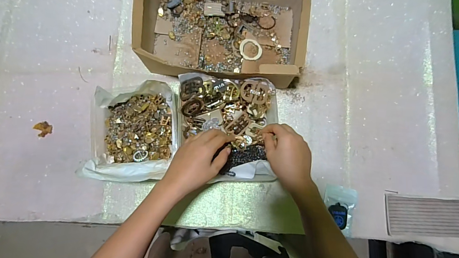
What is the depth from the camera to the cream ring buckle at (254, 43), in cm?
54.7
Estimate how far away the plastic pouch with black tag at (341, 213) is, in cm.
52.2
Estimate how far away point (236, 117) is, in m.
0.454
